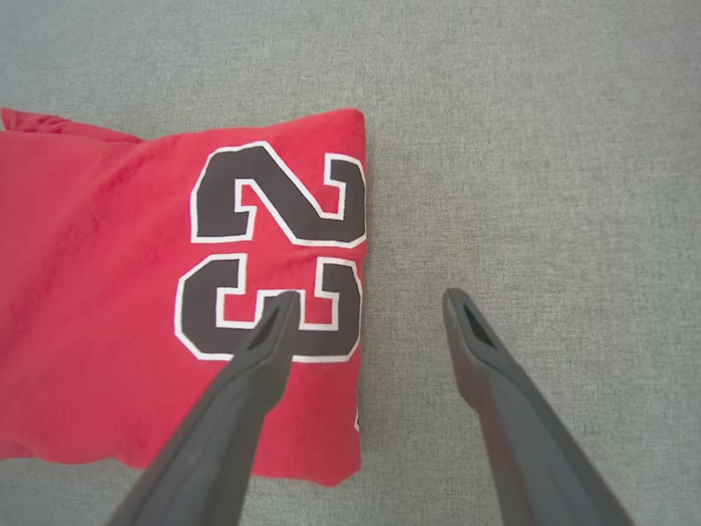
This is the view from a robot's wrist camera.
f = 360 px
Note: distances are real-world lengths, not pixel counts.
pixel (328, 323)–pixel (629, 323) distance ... 0.133 meters
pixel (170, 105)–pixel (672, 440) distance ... 0.315 meters
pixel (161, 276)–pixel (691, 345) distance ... 0.236 meters
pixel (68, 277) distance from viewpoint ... 0.178 meters
